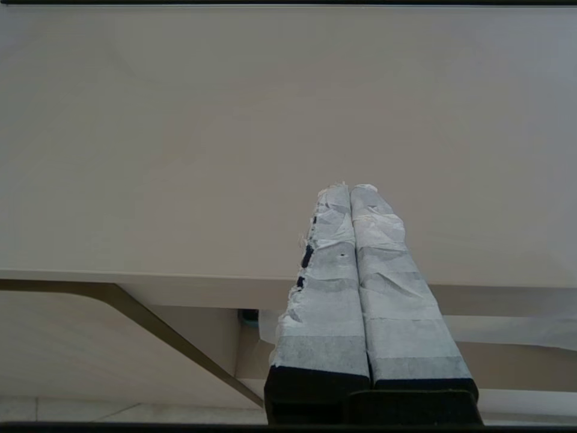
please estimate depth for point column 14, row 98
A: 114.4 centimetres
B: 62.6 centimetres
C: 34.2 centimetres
C
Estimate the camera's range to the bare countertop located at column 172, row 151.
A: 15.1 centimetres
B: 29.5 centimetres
B
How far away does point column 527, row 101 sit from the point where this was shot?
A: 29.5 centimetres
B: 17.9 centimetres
A
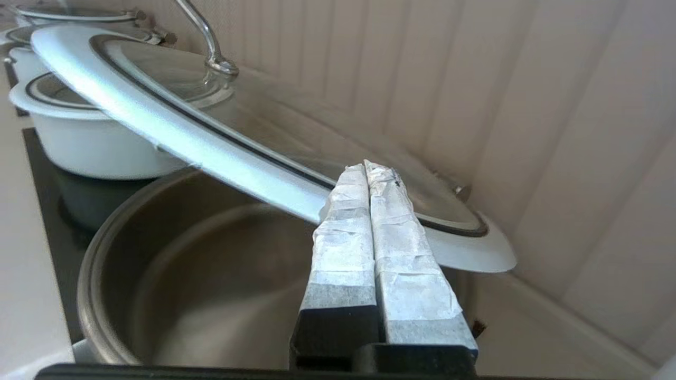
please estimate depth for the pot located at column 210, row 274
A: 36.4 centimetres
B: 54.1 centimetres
A
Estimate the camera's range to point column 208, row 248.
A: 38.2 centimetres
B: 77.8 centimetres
A
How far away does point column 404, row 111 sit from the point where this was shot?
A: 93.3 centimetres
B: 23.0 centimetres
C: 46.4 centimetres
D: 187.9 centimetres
C
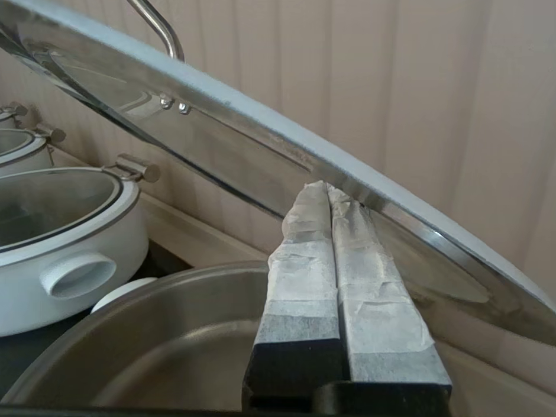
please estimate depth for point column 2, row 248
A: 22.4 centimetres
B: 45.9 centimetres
B
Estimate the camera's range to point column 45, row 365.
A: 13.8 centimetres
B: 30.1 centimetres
B
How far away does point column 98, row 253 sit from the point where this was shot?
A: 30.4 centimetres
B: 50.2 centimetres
B
